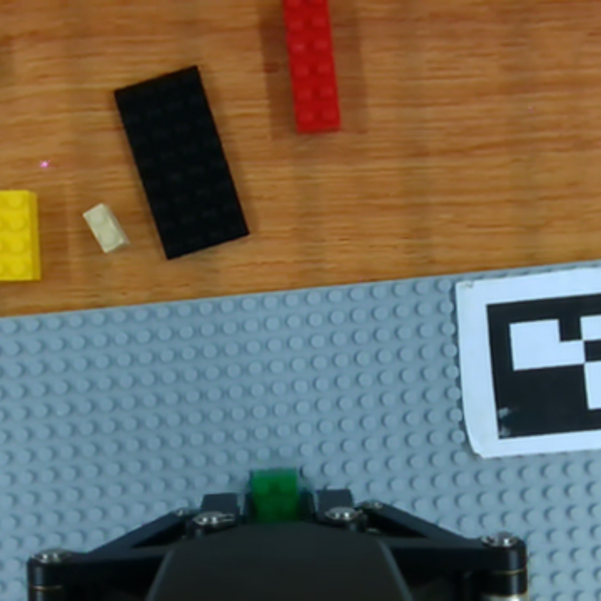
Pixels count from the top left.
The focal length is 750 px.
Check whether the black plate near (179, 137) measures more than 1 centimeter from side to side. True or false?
true
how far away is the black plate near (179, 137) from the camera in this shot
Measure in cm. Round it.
27 centimeters
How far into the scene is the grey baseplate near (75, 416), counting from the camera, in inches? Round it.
11 inches
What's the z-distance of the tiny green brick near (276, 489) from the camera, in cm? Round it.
27 centimeters
